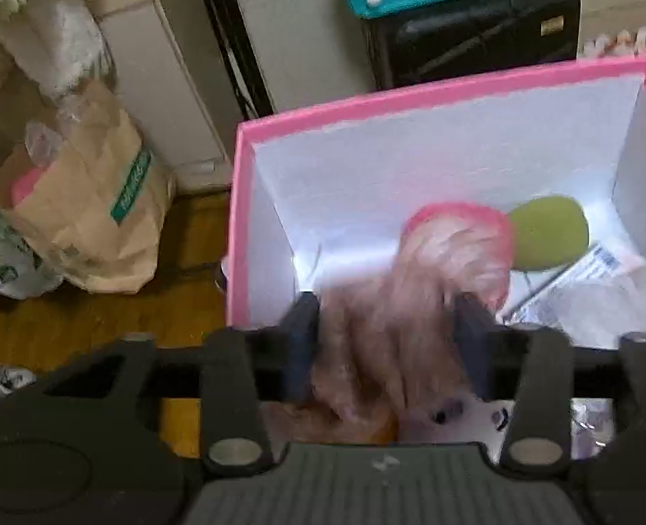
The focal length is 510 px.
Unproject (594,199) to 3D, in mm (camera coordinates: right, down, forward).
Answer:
(165, -35, 280)

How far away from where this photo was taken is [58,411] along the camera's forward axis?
0.069 metres

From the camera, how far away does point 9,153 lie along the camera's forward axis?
39.76 inches

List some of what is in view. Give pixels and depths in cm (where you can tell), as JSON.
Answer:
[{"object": "black suitcase", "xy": [473, 31], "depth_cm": 69.3}, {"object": "blurred floral scrunchie", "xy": [410, 303]}]

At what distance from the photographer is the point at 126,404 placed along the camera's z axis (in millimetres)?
75

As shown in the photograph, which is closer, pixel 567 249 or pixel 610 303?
pixel 610 303

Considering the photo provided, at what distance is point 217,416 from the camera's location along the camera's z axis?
76mm

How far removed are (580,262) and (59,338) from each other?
122.8cm

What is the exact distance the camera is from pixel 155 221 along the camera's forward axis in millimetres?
990

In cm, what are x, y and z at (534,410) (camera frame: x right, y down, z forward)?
(3.2, 2.4, 7.2)

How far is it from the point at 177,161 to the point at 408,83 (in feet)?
2.277

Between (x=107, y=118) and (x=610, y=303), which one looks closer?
(x=610, y=303)

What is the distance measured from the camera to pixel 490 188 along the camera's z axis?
0.265m

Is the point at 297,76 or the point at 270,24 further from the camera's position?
the point at 297,76

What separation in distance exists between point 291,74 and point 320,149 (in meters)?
0.790

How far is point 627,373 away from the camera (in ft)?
0.251

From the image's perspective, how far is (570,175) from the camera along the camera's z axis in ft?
0.855

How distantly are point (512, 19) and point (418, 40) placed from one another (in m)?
0.158
